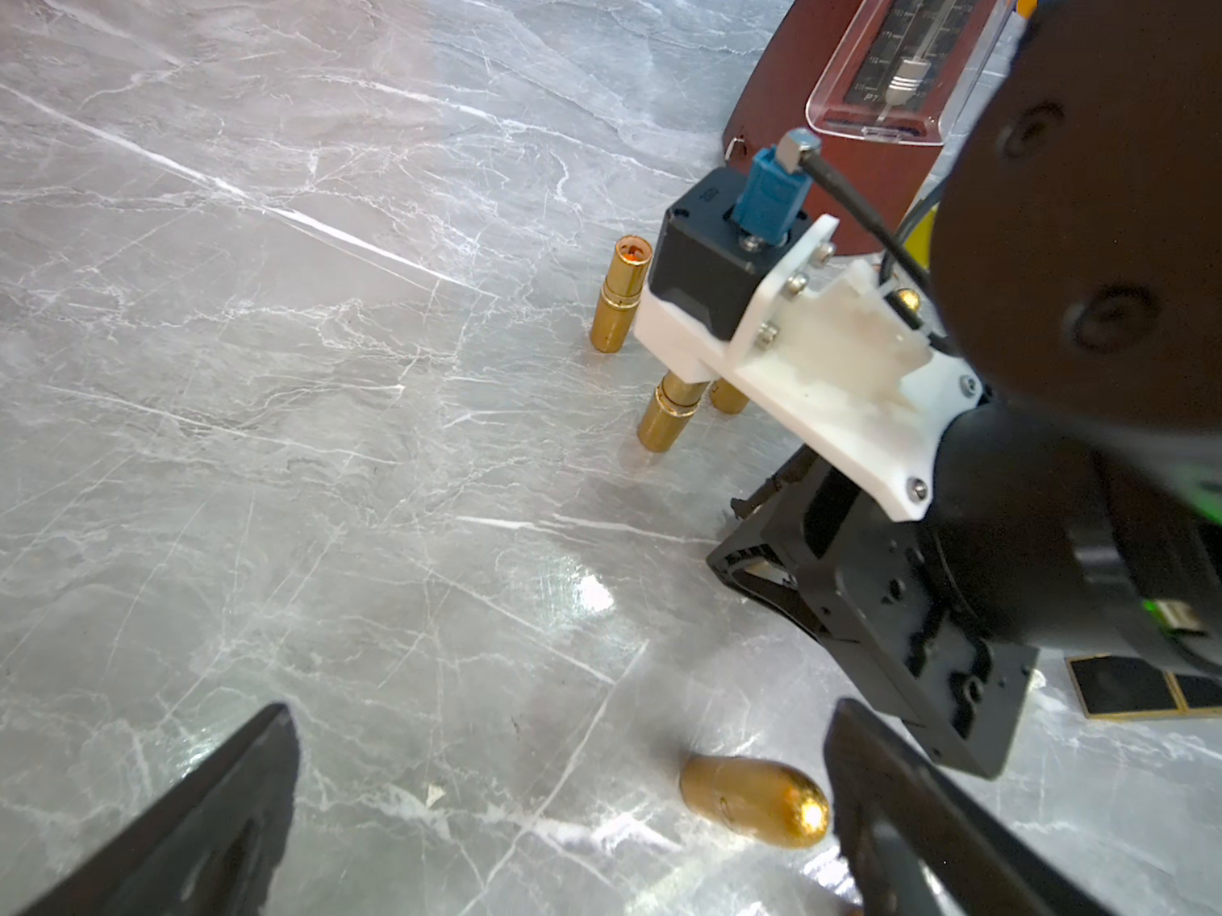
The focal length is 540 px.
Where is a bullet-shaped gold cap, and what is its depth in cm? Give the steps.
Position in the image: (754, 797)
Edges: (742, 835), (767, 760)
Size in the image = sqrt((767 - 742)^2 + (835 - 760)^2) = 79 px
Actual size: about 2.2 cm
Distance from the camera = focal length * actual size / size in the image = 540 * 2.2 / 79 = 15.0 cm
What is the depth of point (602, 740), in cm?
19.8
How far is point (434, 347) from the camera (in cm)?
26.6
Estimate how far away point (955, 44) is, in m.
0.26
